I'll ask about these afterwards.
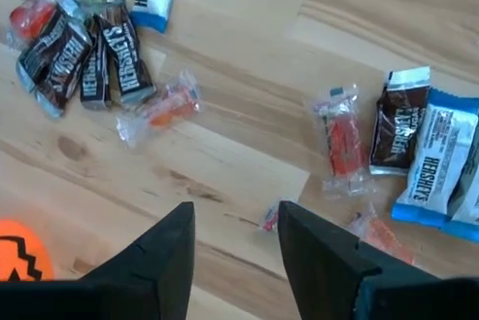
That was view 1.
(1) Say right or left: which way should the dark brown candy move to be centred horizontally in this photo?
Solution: left
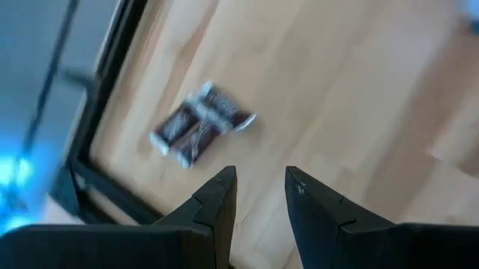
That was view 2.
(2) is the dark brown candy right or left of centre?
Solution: left
